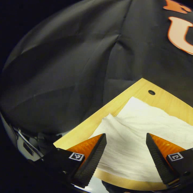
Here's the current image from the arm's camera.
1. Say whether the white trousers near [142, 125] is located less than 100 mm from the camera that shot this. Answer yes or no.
no
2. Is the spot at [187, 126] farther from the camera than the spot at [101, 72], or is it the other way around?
spot at [101, 72]
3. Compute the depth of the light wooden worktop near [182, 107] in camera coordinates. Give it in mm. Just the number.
373
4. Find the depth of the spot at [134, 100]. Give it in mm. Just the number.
428
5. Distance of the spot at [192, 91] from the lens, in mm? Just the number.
314
